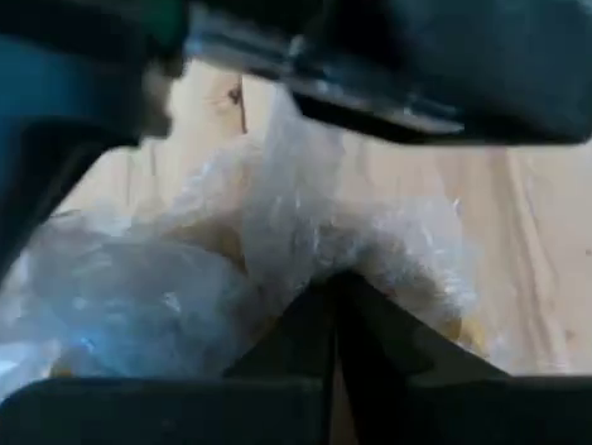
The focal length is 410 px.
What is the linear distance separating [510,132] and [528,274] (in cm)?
16.2

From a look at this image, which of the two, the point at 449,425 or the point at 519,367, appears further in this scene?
the point at 519,367

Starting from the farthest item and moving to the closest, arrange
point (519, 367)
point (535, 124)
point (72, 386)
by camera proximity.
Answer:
point (519, 367)
point (535, 124)
point (72, 386)

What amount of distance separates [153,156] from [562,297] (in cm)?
20.5

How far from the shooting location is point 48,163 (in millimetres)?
47

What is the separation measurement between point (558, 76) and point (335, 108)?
3.4 centimetres

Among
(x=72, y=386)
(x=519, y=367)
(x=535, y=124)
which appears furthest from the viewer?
(x=519, y=367)

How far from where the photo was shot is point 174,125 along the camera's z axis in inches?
7.92

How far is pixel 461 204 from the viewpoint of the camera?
0.20 m

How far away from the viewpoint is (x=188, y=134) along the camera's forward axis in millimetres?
200

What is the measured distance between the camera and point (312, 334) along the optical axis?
0.07 metres

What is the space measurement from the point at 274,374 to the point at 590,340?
0.19 meters

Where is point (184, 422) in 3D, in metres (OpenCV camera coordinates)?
(-0.009, 0.017, 0.034)

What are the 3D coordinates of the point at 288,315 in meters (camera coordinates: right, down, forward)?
(-0.001, 0.017, 0.077)

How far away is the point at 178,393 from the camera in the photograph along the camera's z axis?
33mm

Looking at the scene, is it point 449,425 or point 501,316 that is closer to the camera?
point 449,425

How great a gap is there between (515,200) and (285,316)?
0.17 metres

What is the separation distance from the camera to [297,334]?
69mm

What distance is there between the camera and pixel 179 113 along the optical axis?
0.665ft

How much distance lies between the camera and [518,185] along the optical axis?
202 millimetres

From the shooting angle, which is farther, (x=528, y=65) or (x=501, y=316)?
(x=501, y=316)

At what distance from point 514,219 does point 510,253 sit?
17mm

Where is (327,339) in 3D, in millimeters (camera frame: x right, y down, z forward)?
(5, 20, 69)
